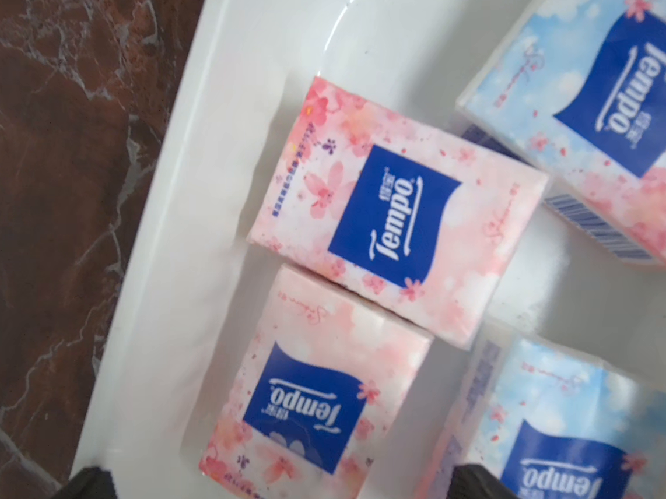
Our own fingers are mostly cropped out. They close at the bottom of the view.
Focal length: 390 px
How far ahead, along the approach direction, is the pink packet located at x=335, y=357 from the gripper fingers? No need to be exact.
That'd be 0.03 m.

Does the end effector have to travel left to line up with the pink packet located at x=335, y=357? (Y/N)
N

